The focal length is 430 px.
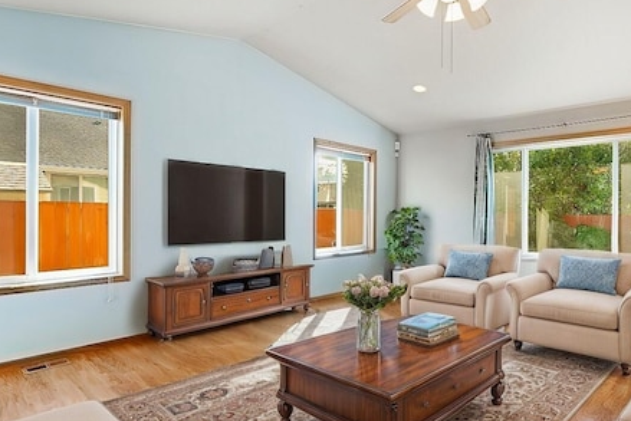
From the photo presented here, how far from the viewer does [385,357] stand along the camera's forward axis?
93.2 inches

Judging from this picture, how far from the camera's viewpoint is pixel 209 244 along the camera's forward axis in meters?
4.77

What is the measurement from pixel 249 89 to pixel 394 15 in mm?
2465

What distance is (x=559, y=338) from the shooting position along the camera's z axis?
10.8ft

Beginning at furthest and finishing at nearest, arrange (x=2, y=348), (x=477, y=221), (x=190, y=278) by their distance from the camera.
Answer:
(x=477, y=221)
(x=190, y=278)
(x=2, y=348)

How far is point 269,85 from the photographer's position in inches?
205

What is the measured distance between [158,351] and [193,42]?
3028 mm

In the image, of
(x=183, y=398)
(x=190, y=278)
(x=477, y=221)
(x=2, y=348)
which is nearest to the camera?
(x=183, y=398)

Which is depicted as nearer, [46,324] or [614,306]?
[614,306]

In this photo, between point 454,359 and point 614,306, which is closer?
point 454,359

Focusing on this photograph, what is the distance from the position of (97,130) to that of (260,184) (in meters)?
1.71

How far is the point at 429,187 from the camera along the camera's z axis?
6.41 m

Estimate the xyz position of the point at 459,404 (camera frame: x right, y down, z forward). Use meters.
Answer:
(0.80, 1.07, 2.30)

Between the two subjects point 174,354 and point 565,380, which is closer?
point 565,380

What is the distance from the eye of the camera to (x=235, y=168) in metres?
4.93

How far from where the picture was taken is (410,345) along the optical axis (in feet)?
8.33

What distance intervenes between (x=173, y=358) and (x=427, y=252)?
13.0 ft

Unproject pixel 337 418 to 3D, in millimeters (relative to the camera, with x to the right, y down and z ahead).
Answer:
(116, 1055, 2175)

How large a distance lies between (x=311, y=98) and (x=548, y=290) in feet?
11.8

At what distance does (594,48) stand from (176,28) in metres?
3.91

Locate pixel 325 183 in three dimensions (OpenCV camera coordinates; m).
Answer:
(0.16, -0.38, 6.05)

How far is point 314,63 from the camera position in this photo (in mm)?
5076

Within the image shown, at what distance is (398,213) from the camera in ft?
21.2
